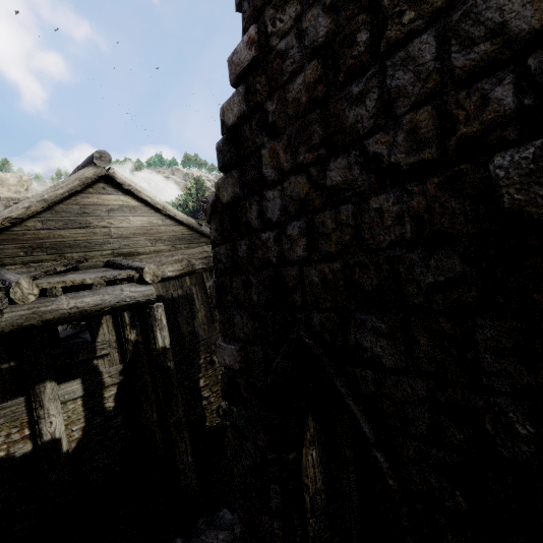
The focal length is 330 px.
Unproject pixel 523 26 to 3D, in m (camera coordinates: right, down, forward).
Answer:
(1.18, -1.15, 1.43)

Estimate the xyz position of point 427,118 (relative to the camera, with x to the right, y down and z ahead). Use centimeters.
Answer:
(93, -91, 185)

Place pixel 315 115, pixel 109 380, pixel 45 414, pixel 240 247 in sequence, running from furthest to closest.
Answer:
pixel 109 380
pixel 45 414
pixel 240 247
pixel 315 115

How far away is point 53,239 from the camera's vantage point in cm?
842

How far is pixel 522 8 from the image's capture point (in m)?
1.42

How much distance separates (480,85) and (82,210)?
940 centimetres

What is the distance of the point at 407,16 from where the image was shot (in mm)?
1906

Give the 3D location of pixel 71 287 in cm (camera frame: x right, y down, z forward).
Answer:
(-494, 38, 849)

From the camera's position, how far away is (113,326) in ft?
29.8

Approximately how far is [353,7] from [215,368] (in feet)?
34.1

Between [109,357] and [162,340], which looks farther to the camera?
[109,357]

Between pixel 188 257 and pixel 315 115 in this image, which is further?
pixel 188 257

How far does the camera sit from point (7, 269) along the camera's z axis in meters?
7.55

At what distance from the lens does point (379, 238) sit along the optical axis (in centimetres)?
220

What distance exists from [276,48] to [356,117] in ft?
4.45

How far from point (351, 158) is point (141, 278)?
6.38 meters

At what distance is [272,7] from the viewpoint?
9.96 ft

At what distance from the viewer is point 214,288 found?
451cm

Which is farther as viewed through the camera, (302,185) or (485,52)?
(302,185)

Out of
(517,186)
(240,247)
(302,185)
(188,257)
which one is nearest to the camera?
(517,186)

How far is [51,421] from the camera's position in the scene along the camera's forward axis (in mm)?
7644

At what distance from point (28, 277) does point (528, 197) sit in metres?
8.31

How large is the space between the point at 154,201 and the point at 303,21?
8188mm
